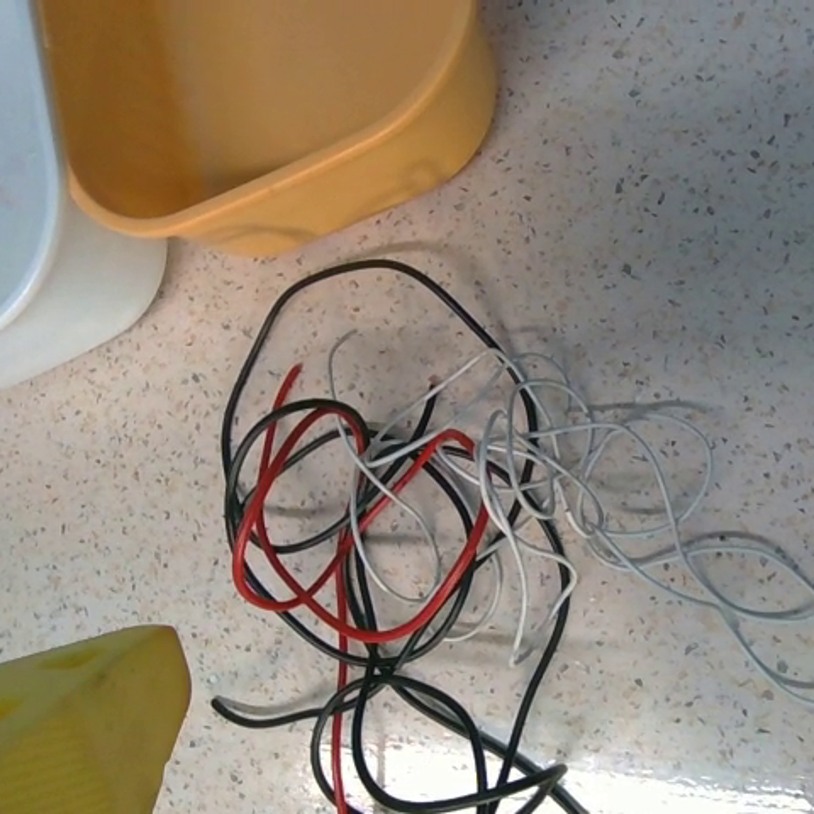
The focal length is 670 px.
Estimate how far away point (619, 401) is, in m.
0.236
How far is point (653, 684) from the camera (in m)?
0.223
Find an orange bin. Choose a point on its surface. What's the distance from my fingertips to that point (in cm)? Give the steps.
Where the fingertips would meet: pixel (514, 660), depth ≈ 9.3 cm
Orange bin: pixel (236, 126), depth ≈ 29.1 cm
Ahead = object depth - fingertip depth = 29.1 - 9.3 = 19.8 cm
Right of the fingertips ≈ -12.0 cm
Down from the fingertips ≈ -16.2 cm
Straight-line distance = √(ahead² + right² + down²) = √(19.8² + (-12.0)² + (-16.2)²) = 28.3 cm
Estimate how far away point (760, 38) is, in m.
0.235
